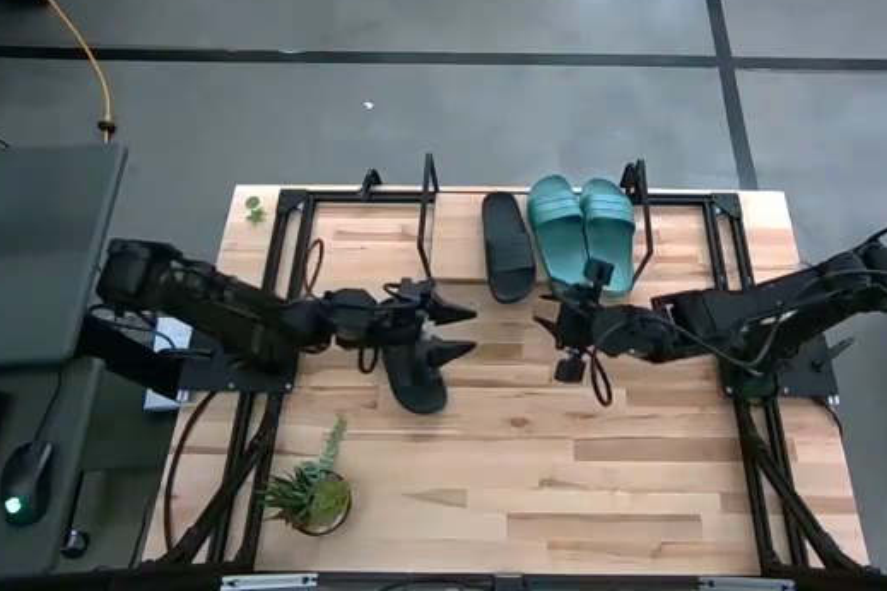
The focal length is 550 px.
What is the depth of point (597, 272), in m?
0.757
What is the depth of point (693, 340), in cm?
66.5
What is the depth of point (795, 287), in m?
0.656
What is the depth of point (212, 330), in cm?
82.3
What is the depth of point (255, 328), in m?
0.901
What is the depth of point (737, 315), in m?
0.661
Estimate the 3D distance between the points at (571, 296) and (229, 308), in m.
0.470
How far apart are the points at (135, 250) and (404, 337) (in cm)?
37.1
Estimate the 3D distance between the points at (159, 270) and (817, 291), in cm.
83.3
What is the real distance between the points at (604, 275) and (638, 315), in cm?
14.0
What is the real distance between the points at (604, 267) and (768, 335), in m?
0.340
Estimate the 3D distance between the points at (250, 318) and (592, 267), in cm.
48.8
